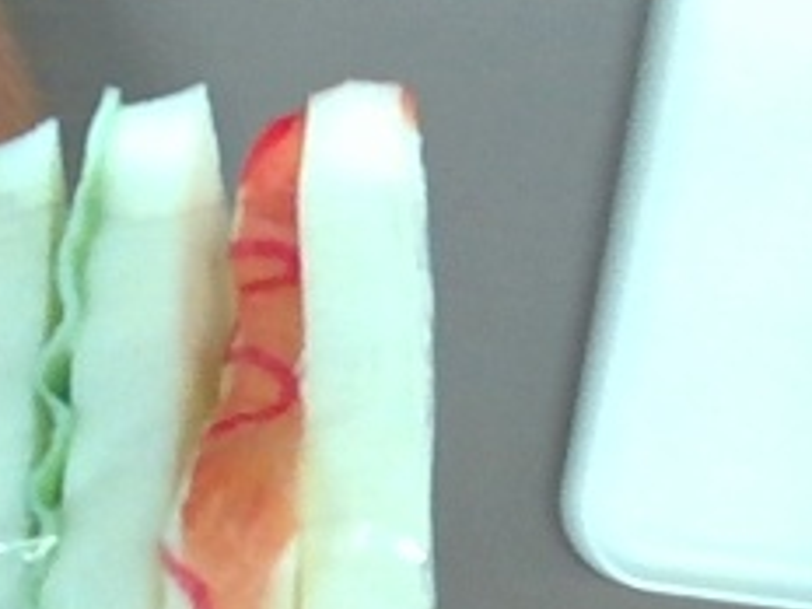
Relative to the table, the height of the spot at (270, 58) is 0.0in.
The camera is 17.4in above the table.
